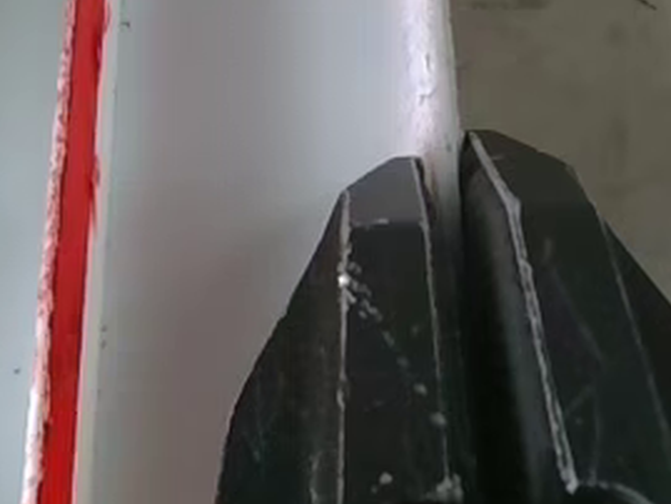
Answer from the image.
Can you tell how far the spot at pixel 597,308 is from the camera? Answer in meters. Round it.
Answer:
0.07 meters from the camera.
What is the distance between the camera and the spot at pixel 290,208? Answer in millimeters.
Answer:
Somewhere near 108 millimeters.
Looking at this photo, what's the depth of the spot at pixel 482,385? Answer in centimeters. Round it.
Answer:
8 centimeters from the camera.
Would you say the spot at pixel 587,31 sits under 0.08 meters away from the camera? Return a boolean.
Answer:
False
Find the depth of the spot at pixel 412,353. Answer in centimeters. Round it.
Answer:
It's roughly 7 centimeters from the lens.
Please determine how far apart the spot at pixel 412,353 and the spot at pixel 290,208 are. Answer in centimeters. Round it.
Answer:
4 centimeters or so.
